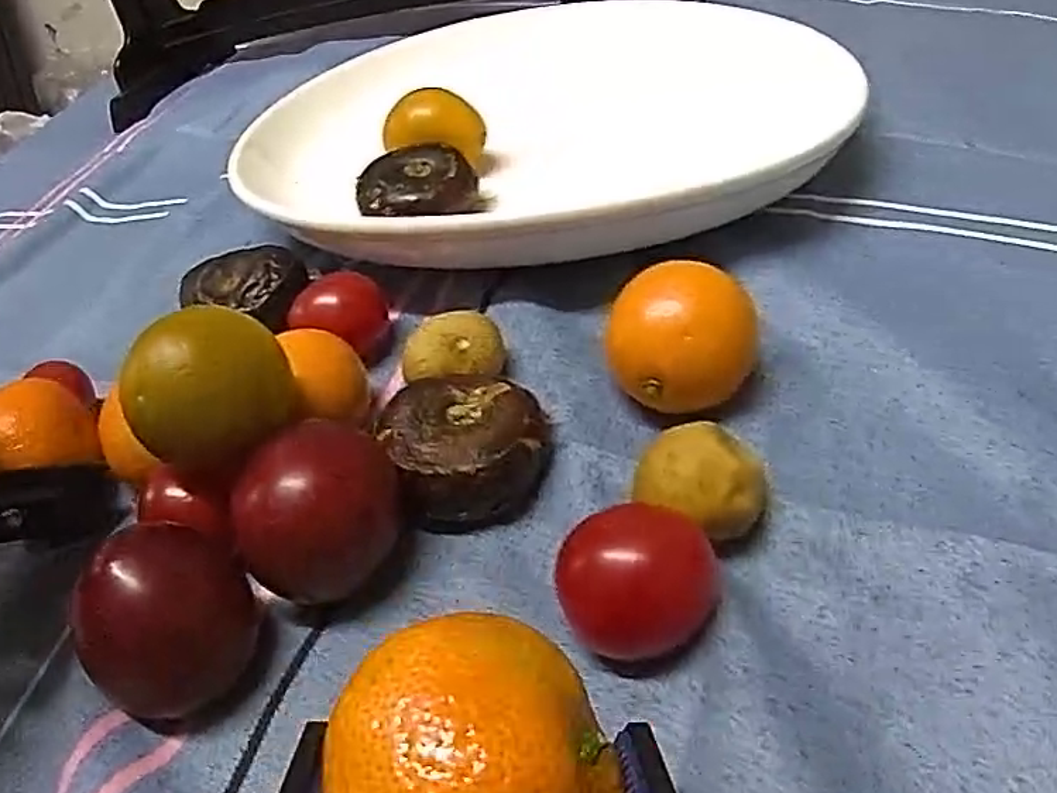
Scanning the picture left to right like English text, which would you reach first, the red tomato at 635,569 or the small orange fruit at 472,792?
the small orange fruit
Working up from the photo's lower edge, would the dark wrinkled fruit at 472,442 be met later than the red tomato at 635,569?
yes
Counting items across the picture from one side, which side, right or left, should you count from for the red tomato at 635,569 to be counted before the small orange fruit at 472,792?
right
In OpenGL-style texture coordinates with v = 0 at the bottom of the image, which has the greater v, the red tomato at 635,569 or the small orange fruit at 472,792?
the red tomato
